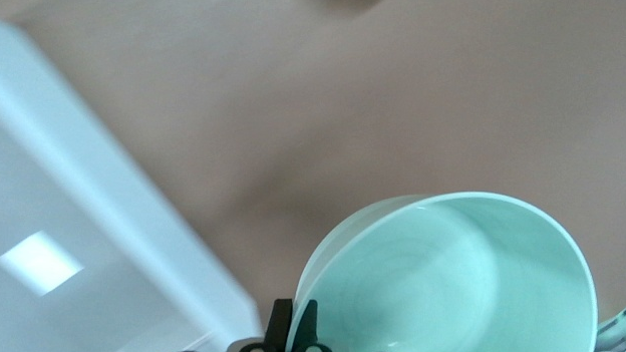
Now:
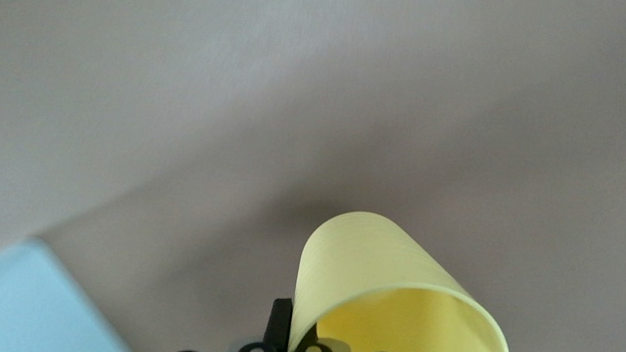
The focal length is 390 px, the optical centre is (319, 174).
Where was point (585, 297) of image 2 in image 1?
[561, 61]
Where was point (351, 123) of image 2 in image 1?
out of view
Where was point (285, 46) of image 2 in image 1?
out of view
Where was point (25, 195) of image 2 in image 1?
out of view
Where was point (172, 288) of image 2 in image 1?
[167, 74]
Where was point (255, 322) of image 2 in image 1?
[258, 110]
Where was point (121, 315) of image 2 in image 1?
[116, 112]
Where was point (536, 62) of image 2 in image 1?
out of view
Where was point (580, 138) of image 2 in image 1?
out of view
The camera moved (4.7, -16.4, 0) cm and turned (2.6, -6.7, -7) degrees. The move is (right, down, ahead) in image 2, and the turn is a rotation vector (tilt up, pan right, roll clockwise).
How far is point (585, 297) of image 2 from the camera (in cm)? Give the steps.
Same point in image 1: (561, 61)
Lens distortion: small
With the camera's turn undone = (561, 61) rotated by (-2.6, 6.7, 7) degrees = (638, 106)
Shift in y = 106 − 297 = -191 px
Pixels from centre = 106 − 174 = -68 px
Depth = (focal length × move down − pixels from centre × move ahead) / shift = (390 × (-16.4) − (-68) × 0) / (-191) = (-6396 − 0) / (-191) = -6396 / (-191) = 33.5 cm
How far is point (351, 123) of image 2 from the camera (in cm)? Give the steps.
Same point in image 1: out of view, so can't triangulate
Depth by eye ≈ 27.6 cm
